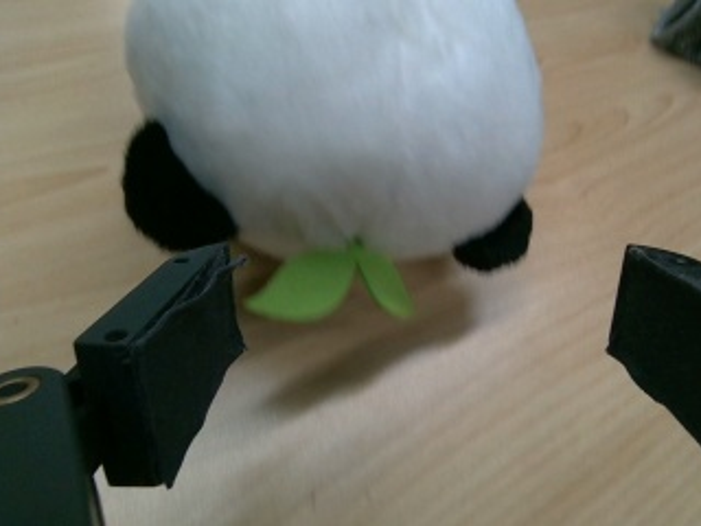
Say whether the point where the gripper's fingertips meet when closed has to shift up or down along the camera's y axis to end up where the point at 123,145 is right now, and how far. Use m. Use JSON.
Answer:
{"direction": "up", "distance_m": 0.059}

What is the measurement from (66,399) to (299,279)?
0.278 feet

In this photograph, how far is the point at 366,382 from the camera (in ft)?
0.550

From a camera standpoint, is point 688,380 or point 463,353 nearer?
point 688,380

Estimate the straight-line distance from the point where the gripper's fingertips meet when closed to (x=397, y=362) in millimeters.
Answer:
68

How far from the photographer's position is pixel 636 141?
0.272 metres

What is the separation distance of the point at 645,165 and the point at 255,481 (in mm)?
258

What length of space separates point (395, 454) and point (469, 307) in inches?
2.62

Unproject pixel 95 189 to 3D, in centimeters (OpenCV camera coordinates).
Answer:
(-10.6, -3.1, 20.2)

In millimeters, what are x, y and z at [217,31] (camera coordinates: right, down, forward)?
(-33, -59, 121)

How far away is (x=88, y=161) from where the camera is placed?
0.211 m

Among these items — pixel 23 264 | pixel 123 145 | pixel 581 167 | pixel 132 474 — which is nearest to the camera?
pixel 132 474

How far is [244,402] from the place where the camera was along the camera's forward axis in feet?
0.521

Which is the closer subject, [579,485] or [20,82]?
[579,485]

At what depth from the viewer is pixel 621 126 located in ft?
0.916

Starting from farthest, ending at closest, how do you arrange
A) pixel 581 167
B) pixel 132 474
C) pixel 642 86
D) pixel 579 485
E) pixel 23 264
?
pixel 642 86 > pixel 581 167 > pixel 23 264 > pixel 579 485 > pixel 132 474

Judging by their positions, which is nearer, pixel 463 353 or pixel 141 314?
pixel 141 314

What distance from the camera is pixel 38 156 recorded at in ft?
0.685

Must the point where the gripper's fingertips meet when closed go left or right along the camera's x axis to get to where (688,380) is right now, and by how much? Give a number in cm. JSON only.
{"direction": "right", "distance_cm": 3.9}

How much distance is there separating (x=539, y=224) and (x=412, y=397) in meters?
0.111

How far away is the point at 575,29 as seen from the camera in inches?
13.53

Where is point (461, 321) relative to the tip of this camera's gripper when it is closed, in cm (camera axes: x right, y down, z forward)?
(2.8, 1.7, 7.5)

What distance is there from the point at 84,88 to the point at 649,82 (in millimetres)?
348

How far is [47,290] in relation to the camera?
0.568 ft

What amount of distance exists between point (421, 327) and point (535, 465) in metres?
0.062

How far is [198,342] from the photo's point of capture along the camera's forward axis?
0.083m

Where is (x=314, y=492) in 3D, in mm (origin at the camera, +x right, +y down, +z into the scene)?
(-11, 70, 145)
